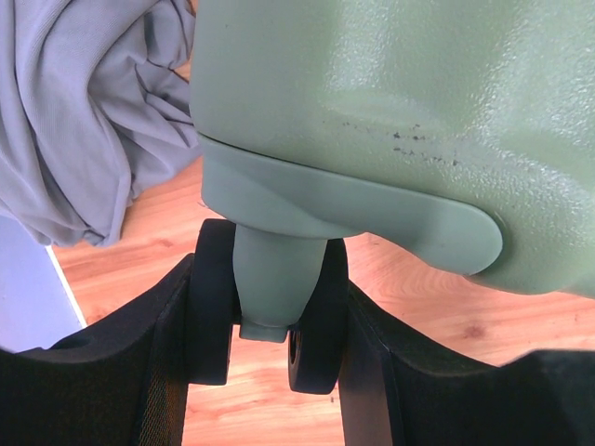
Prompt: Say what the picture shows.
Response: A black gripper is closed around part of a grey-green object above a wooden surface, with a crumpled cloth nearby.

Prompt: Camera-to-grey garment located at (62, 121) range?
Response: 26.4 centimeters

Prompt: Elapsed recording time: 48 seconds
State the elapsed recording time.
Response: 48 seconds

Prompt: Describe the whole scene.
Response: A large, scuffed grey-green object fills the upper right of the view, and a black gripper holds a narrow part of it. Beneath is a light wooden surface with an orange-pink tint. A crumpled cloth lies at the upper left, with a flat pale-blue item with a white edge below it.

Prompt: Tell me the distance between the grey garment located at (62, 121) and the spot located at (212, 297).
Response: 22.6 centimeters

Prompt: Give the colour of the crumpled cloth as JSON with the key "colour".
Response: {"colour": "grey"}

